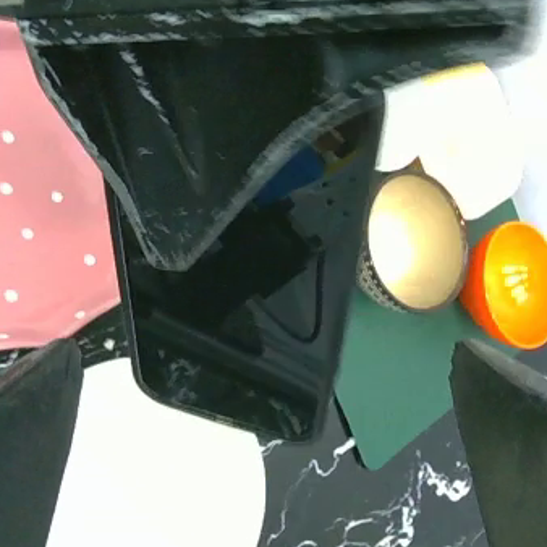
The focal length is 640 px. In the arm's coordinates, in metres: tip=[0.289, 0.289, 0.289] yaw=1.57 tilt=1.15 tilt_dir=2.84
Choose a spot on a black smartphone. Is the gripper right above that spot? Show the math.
Black smartphone: at (235, 334)
Spot straight below the gripper: (135, 363)
Error right in the picture ≈ 0.022 m
Error up in the picture ≈ 0.009 m
Picture right, in the arm's axes = (cos(yaw), sin(yaw)) = (cos(1.57), sin(1.57)) = (0.001, 1.000)
Picture up, in the arm's axes = (-sin(yaw), cos(yaw)) = (-1.000, 0.001)
Move = error right × picture right + error up × picture up = 0.022 × (0.001, 1.000) + 0.009 × (-1.000, 0.001) = (-0.009, 0.022) m
Goal = tip + move = (0.289, 0.289) + (-0.009, 0.022) = (0.280, 0.311) m
Length of the move = √((-0.009)² + 0.022²) = 0.024 m
Lined up (within 0.02 m)? 0.024 ≥ 0.02, so no
